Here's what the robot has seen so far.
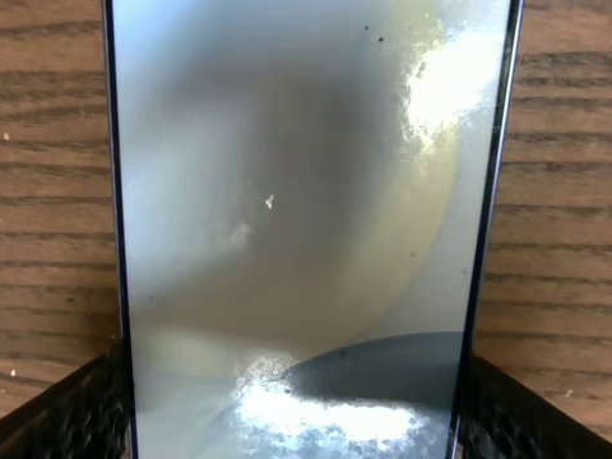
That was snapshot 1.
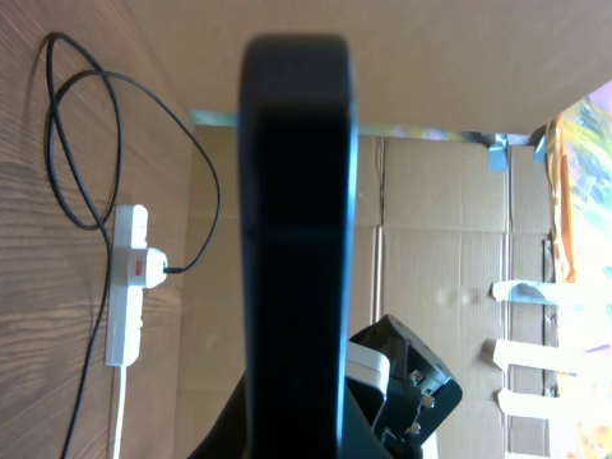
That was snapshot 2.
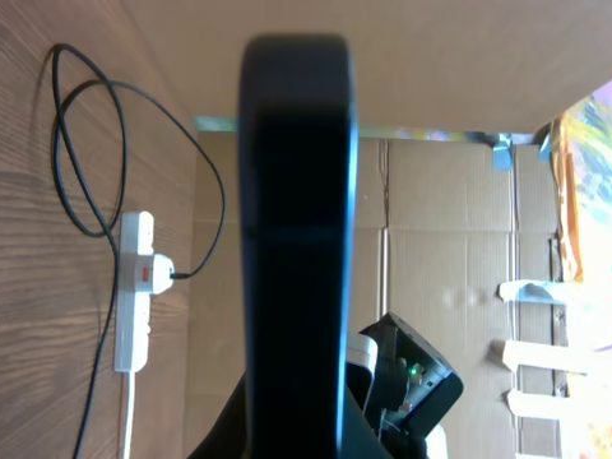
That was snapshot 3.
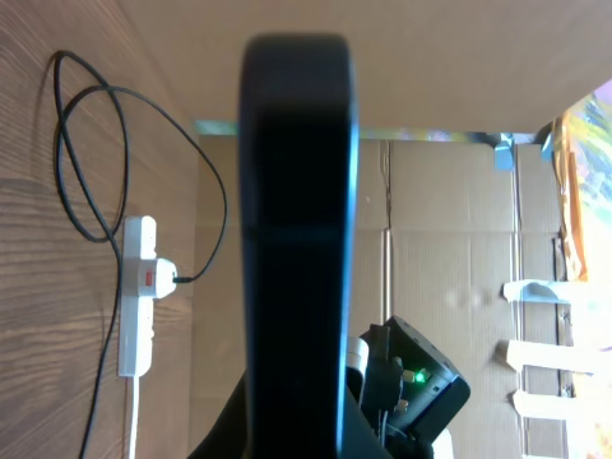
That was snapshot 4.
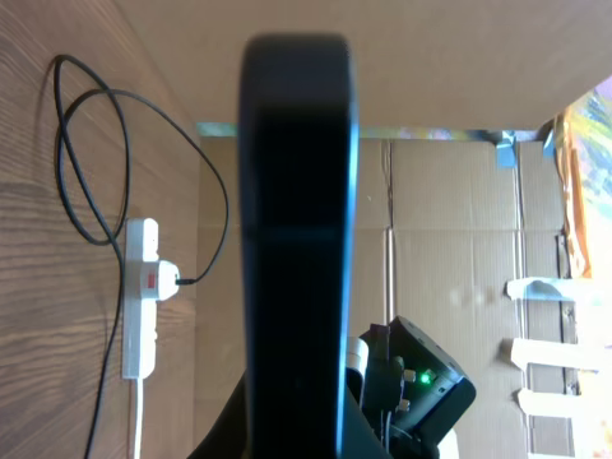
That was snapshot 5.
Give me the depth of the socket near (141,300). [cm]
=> Approximately 52.1 centimeters.
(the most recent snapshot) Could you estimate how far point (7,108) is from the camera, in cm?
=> Somewhere near 30.8 centimeters.
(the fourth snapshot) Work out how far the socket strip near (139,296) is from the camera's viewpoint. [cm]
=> Roughly 51.7 centimeters from the viewpoint.
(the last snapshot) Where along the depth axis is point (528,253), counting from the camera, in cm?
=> That's 95.6 centimeters.
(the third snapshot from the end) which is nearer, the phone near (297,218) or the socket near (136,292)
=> That would be the phone.
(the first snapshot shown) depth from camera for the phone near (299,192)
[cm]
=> It's roughly 8.6 centimeters from the lens.
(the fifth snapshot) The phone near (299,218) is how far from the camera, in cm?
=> That's 5.1 centimeters.
